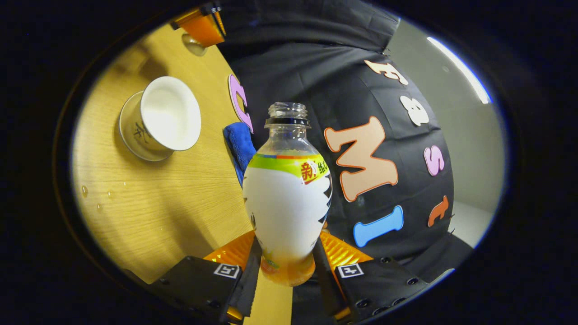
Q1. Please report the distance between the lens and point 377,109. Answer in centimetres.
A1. 70.0

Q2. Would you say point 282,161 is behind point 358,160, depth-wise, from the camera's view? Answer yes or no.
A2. No

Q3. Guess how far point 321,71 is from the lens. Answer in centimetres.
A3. 81.0

